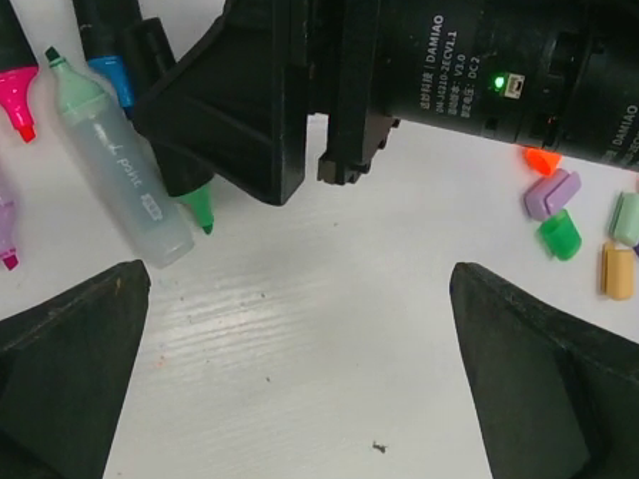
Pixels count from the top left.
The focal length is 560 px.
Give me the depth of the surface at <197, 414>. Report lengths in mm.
277 mm.

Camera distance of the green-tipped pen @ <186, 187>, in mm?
251 mm.

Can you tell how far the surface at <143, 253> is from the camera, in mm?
252 mm.

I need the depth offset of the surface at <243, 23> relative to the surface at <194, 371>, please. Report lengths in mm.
-105 mm.

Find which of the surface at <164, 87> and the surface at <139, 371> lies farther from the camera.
The surface at <139, 371>.

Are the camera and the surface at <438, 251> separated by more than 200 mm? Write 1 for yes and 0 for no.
1

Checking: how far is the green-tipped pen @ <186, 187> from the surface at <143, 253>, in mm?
35 mm.

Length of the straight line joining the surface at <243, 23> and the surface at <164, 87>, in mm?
47 mm.

